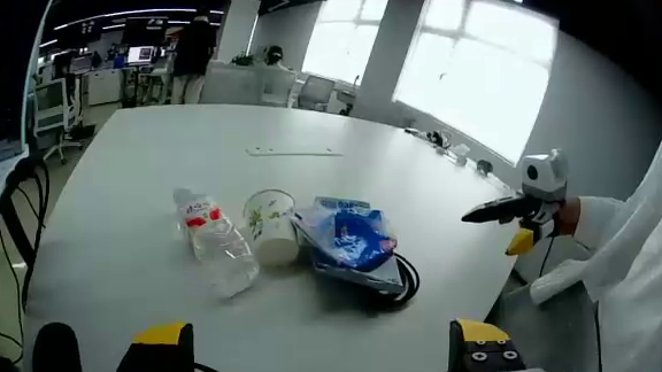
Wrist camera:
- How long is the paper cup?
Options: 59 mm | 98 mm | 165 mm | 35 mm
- 98 mm
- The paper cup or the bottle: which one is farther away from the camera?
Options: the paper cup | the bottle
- the paper cup
